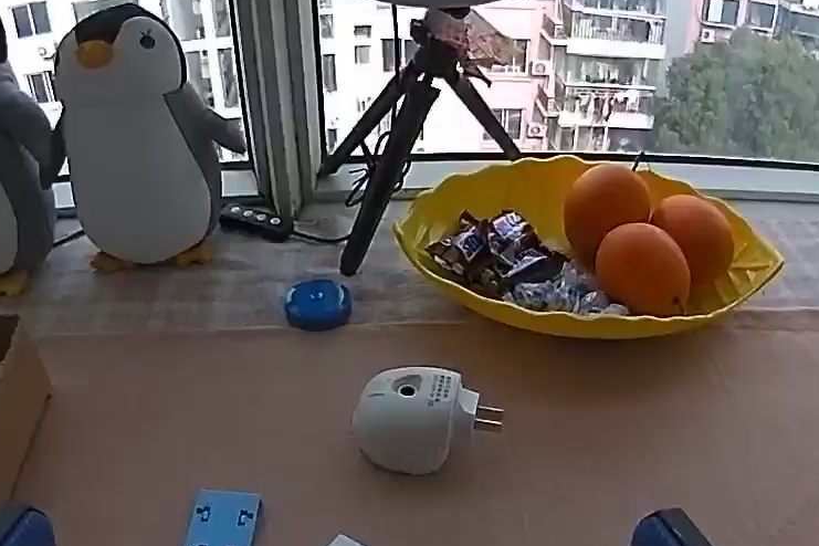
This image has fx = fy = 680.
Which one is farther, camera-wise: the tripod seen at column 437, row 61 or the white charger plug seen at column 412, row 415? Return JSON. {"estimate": "tripod"}
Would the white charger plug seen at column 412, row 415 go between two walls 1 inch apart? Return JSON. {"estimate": false}
